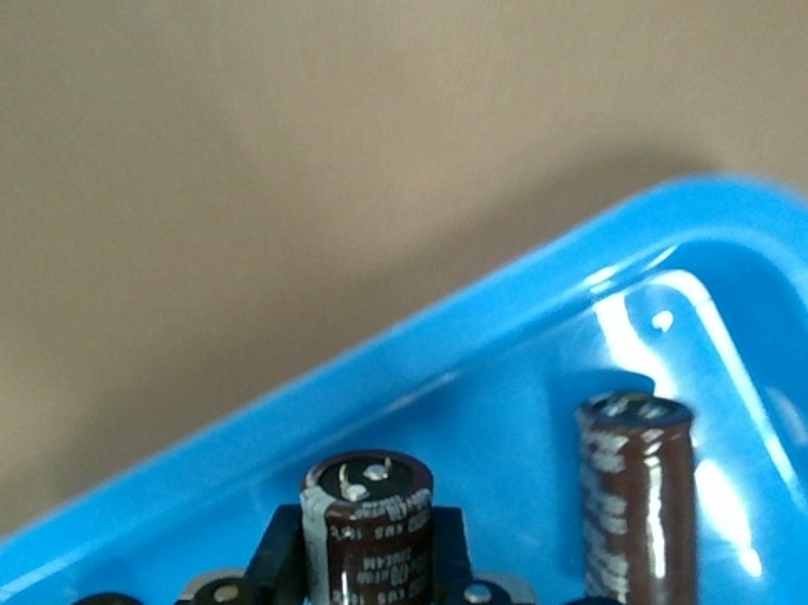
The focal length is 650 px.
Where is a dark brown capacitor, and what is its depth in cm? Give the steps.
Position in the image: (639, 500)
Edge pixels: (584, 520), (694, 515)
Size in the image = sqrt((694 - 584)^2 + (520 - 515)^2) = 110 px
Physical size: about 2.8 cm
Distance from the camera = focal length * physical size / size in the image = 650 * 2.8 / 110 = 16.5 cm
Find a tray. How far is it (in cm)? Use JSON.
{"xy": [713, 294], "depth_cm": 17.3}
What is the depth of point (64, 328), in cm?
19.5
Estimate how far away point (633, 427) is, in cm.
15.9
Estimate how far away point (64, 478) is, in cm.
20.5
